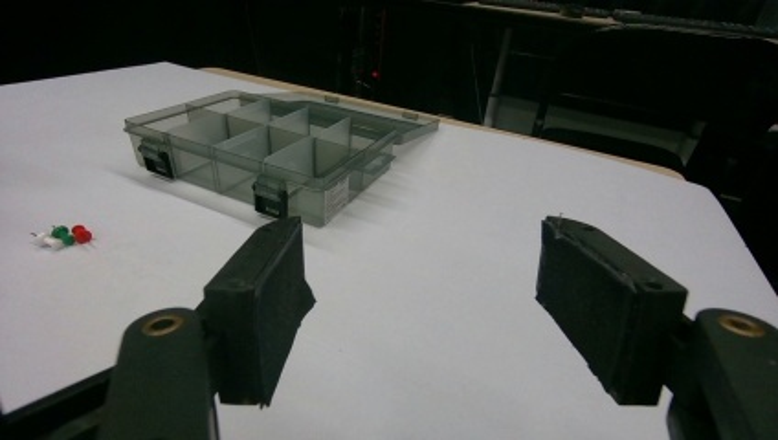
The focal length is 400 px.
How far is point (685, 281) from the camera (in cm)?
28.0
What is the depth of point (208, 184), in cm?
32.3
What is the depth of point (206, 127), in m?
0.352
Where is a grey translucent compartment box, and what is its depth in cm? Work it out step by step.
Location: (287, 151)
Edges: (125, 123), (382, 172)
Span in pixels = √((382 − 125)² + (172 − 123)²) = 262 px
True span ≈ 21.7 cm
Distance = focal length × true span / span in pixels = 400 × 21.7 / 262 = 33.1 cm
